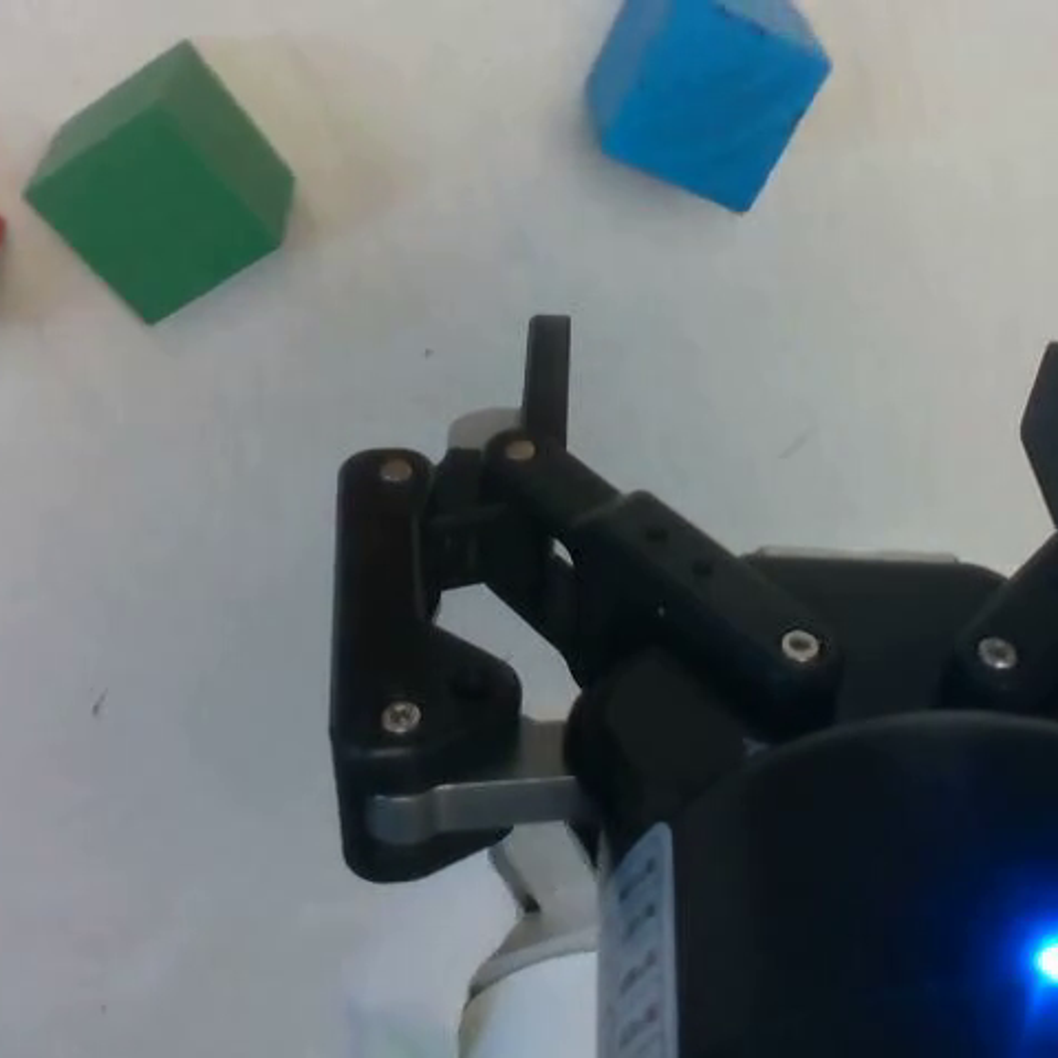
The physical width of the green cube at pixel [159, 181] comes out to 7cm.
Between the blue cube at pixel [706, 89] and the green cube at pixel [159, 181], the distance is 15cm.
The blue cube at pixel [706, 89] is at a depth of 37cm.
